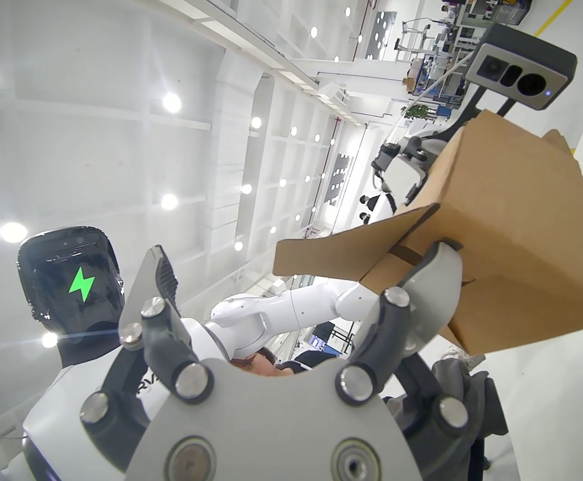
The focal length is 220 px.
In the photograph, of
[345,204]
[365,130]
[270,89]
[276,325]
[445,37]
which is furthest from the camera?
[345,204]

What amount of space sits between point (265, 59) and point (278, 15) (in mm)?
768

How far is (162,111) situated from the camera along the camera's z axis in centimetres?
300.9

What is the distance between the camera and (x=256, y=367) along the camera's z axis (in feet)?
2.294

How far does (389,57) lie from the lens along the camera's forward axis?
4.005m

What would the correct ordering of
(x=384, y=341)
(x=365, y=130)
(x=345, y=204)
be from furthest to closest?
(x=345, y=204) → (x=365, y=130) → (x=384, y=341)

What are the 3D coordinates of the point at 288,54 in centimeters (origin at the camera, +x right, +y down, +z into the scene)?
(-3.1, -300.2, 369.6)

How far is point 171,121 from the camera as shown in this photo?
10.246ft

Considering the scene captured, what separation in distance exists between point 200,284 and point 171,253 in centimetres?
95.3

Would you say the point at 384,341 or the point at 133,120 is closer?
the point at 384,341

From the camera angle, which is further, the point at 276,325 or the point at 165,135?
the point at 165,135

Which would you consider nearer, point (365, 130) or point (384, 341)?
point (384, 341)

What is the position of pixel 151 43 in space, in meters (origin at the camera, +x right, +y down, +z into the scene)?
(-1.786, -2.367, 2.624)

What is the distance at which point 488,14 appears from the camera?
178.4cm

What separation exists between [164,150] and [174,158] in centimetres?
19.0

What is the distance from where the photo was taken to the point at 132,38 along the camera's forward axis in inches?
96.72

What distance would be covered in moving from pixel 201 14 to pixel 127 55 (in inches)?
41.80

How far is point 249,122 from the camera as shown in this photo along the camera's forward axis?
388.6 cm

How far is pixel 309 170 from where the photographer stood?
17.769 ft

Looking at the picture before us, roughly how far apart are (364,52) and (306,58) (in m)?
1.295

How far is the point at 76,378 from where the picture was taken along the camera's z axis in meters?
0.275

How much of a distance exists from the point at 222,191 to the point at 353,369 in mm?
4139

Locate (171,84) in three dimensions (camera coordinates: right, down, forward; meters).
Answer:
(-1.667, -2.009, 2.962)
